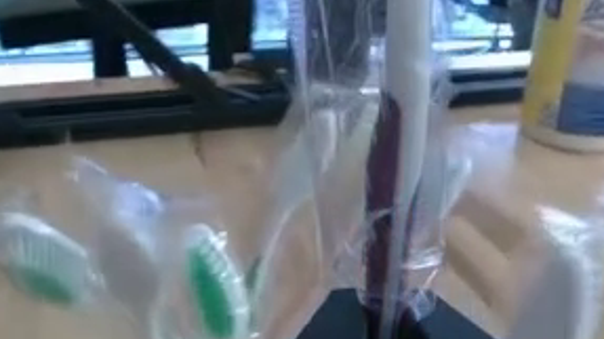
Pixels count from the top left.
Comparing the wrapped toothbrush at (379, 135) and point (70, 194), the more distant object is point (70, 194).
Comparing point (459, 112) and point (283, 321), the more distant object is point (459, 112).
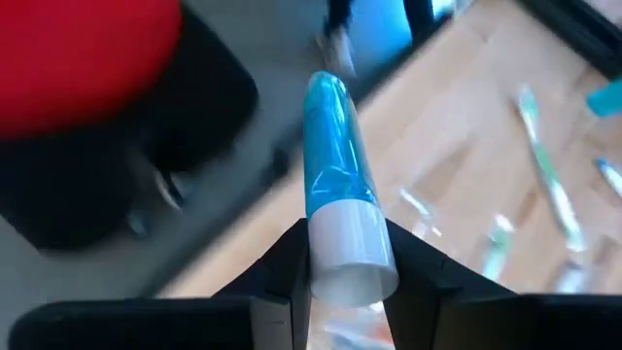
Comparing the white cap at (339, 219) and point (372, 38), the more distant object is point (372, 38).
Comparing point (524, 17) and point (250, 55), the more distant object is point (250, 55).
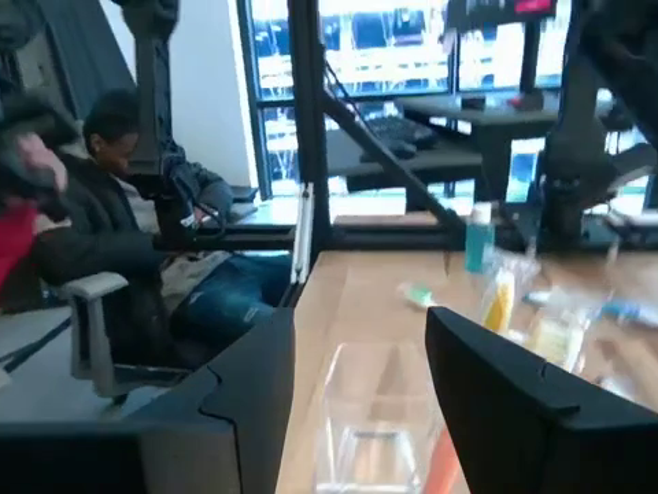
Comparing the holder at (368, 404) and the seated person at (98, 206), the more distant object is the seated person.
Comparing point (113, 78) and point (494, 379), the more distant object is point (113, 78).
